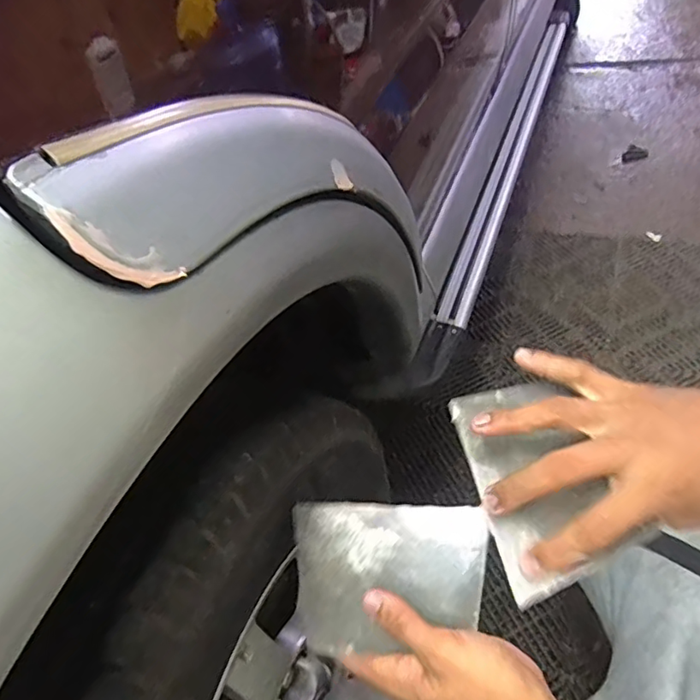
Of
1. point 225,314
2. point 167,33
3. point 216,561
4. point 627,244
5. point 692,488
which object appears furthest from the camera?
point 167,33

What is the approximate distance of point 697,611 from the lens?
527mm

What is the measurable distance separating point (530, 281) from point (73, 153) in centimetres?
122.8

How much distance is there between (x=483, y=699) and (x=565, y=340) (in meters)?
1.000

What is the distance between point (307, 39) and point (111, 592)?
72.25 inches

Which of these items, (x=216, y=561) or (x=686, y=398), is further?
(x=216, y=561)

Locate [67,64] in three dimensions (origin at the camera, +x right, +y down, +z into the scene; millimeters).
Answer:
(-744, -751, 1442)

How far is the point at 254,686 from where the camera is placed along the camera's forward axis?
0.469 m

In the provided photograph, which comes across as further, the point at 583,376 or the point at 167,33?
the point at 167,33

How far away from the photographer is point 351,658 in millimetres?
377

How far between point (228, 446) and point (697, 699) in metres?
0.475

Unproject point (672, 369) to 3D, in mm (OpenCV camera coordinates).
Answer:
(656, 39, 1116)

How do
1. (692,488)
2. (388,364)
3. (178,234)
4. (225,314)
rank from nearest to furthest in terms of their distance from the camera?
(178,234) → (225,314) → (692,488) → (388,364)

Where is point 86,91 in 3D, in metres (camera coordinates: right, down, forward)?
(-0.718, -0.705, 1.492)

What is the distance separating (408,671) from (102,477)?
9.54 inches

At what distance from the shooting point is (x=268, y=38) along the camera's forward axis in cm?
156.3

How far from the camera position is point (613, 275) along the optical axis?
1.284 metres

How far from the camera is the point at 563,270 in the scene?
1.320 metres

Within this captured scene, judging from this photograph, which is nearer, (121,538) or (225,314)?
(225,314)

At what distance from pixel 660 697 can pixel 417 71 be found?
2122 mm

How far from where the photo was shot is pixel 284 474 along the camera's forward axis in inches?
18.15

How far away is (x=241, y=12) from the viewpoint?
184.8 cm

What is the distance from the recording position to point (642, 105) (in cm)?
175.5
